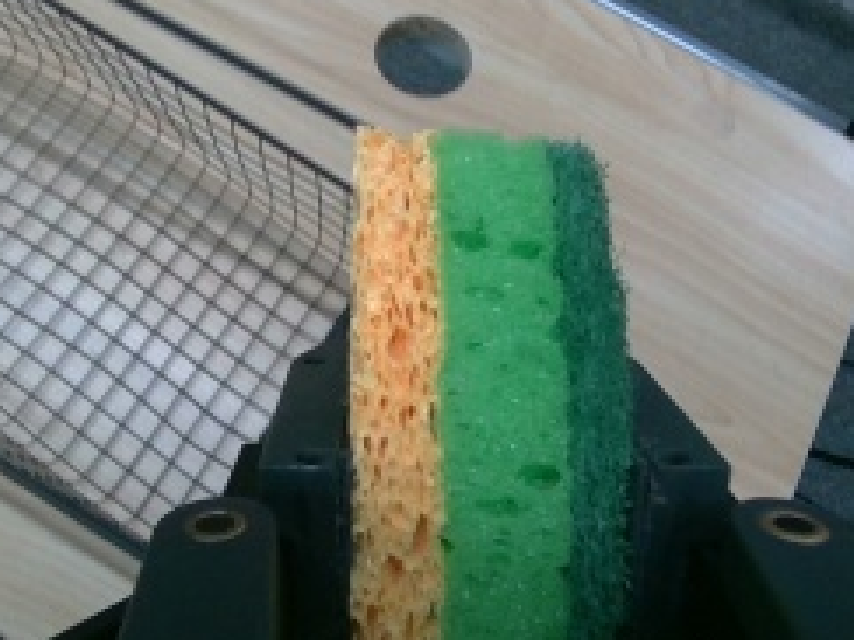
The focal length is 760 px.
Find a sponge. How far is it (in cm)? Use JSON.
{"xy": [491, 414], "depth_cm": 7.4}
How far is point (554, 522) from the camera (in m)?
0.072
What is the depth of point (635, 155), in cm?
38.1
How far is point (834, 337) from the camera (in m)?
0.364
